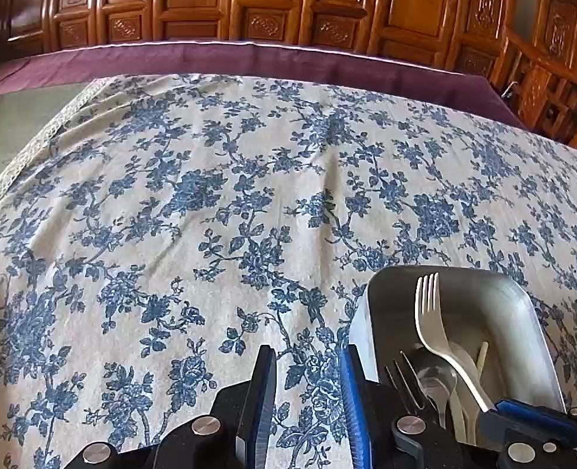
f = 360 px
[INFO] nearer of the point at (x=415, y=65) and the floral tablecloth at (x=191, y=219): The floral tablecloth at (x=191, y=219).
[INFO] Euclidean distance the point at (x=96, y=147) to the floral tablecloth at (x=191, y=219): 18.2 cm.
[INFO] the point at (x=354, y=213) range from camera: 32.3 cm.
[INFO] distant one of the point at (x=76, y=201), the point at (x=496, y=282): The point at (x=76, y=201).
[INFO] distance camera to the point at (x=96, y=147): 37.1 cm.
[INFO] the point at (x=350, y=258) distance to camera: 28.6 cm.
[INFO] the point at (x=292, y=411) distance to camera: 19.7 cm.
